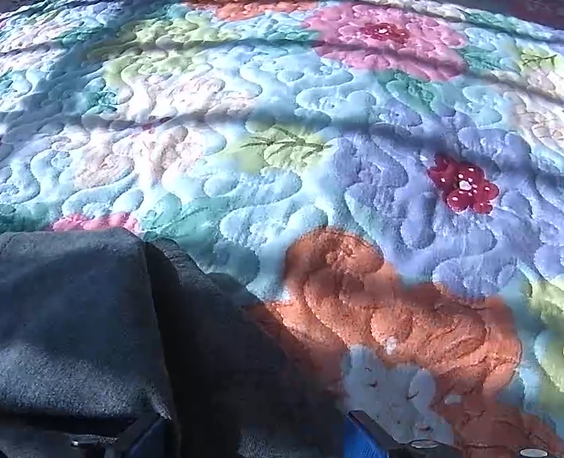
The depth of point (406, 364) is 21 cm.
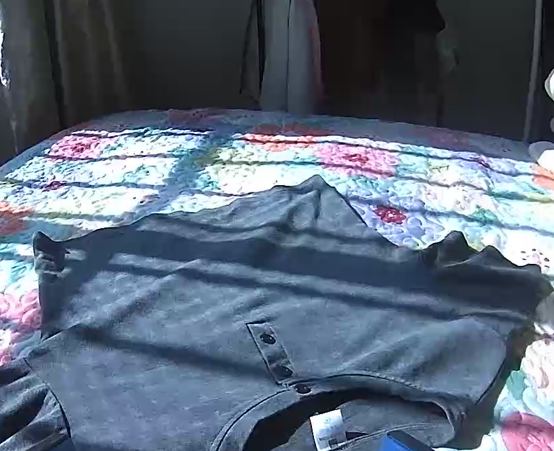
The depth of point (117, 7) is 140 cm.
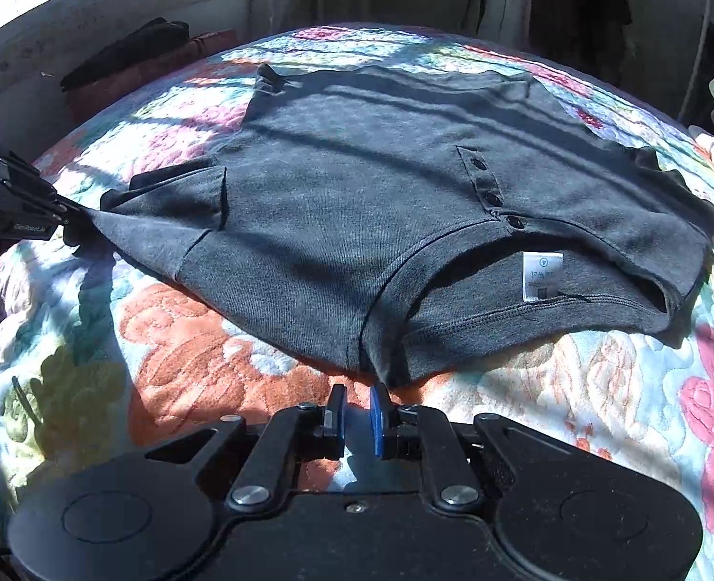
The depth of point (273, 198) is 25 cm.
